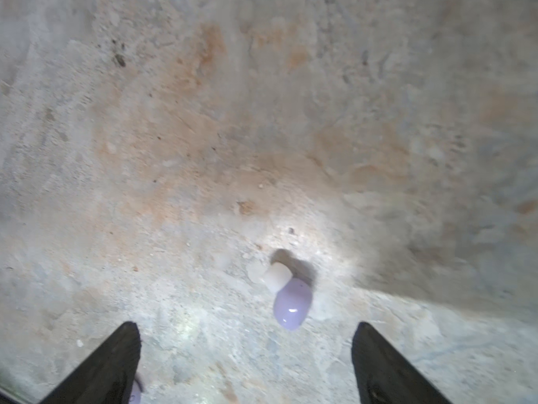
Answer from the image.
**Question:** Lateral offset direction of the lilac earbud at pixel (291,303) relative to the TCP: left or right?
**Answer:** Right.

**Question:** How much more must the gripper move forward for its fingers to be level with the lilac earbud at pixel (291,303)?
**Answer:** 24 mm.

